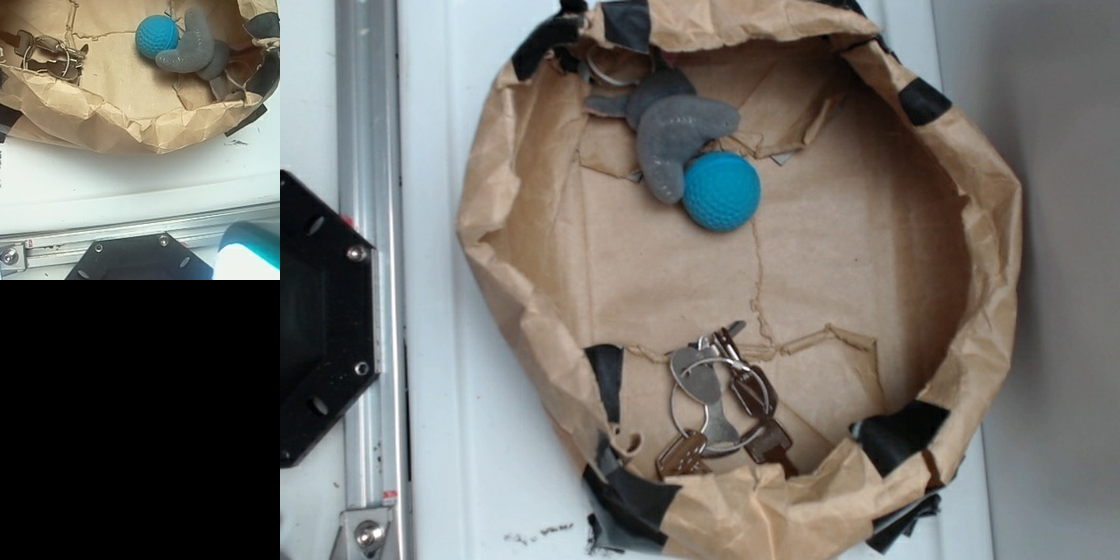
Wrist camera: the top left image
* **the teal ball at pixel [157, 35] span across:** 0.042 m
